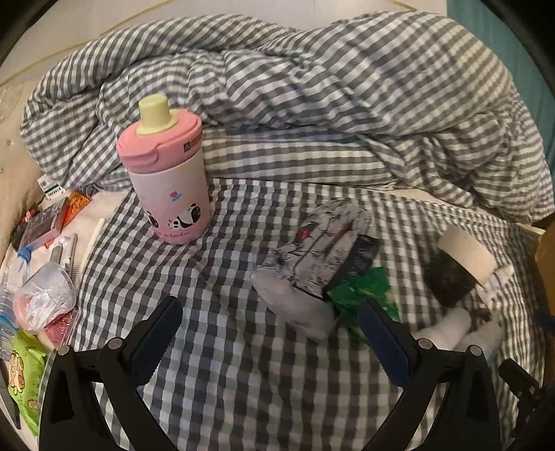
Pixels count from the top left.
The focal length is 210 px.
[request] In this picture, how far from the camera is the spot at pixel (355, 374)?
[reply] It's about 135 millimetres away.
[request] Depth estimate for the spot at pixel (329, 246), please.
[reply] About 172 millimetres from the camera.
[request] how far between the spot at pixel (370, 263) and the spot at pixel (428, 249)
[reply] My estimate is 105 millimetres.
